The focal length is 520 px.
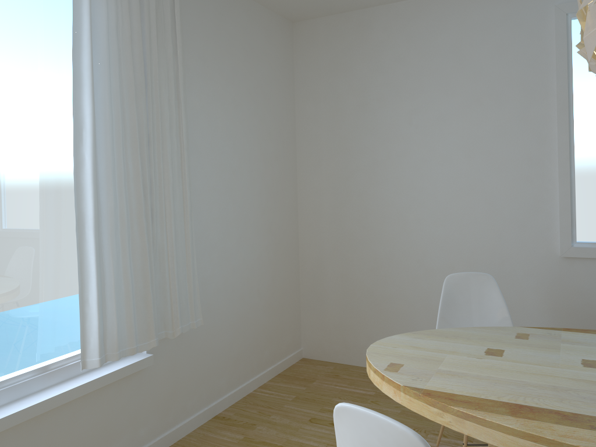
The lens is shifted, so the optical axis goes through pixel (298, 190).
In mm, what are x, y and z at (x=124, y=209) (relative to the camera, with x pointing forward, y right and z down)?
(2406, -812, 85)

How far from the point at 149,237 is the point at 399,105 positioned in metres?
2.08

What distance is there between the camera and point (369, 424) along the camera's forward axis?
3.62 ft

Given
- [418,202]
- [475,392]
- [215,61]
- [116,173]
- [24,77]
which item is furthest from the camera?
[418,202]

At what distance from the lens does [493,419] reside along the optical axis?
1.42 meters

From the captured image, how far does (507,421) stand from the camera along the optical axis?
1.41 meters

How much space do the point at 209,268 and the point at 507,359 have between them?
71.2 inches

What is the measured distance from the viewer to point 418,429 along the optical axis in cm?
290

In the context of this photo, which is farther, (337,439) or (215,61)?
(215,61)

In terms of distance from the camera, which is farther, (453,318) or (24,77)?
(453,318)

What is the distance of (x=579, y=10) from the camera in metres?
1.65

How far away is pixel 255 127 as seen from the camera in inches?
143

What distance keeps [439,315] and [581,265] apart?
1170 mm

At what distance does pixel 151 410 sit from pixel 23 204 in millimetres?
1265

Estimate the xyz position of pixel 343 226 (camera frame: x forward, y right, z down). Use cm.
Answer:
(397, 35, 27)

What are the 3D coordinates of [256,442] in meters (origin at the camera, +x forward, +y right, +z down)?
(2.81, -0.23, 1.37)

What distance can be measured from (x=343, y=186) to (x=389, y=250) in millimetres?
600

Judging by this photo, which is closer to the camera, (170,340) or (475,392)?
(475,392)

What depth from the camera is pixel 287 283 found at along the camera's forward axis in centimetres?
398

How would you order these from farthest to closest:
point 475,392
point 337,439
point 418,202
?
1. point 418,202
2. point 475,392
3. point 337,439

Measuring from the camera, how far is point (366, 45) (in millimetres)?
3855

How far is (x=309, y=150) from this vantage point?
410cm

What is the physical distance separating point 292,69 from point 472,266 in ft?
6.64
